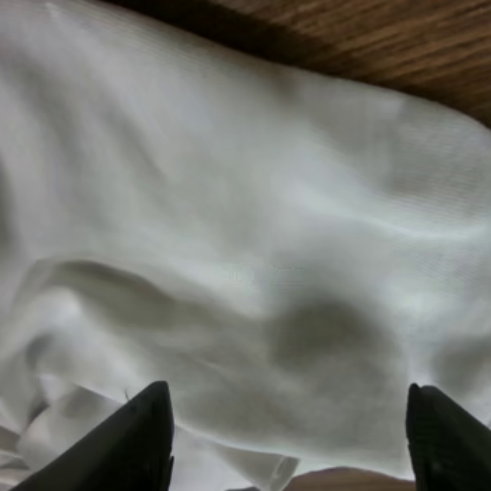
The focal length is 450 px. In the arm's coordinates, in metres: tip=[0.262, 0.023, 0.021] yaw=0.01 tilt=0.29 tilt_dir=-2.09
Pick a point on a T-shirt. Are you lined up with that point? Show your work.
T-shirt: pixel (275, 228)
Where the gripper would land: (314, 320)
Offset right in the picture ≈ -0.010 m
Offset up in the picture ≈ 0.025 m
Picture right, in the arm's axes = (cos(yaw), sin(yaw)) = (cos(0.01), sin(0.01)) = (1.000, 0.010)
Picture up, in the arm's axes = (-sin(yaw), cos(yaw)) = (-0.010, 1.000)
Move = offset right · picture right + offset up · picture up = -0.010 · (1.000, 0.010) + 0.025 · (-0.010, 1.000) = (-0.010, 0.025) m
Goal = tip + move = (0.262, 0.023) + (-0.010, 0.025) = (0.252, 0.048) m
Distance to move = √((-0.010)² + 0.025²) = 0.027 m
Lined up (within 0.02 m)? 0.027 ≥ 0.02, so no
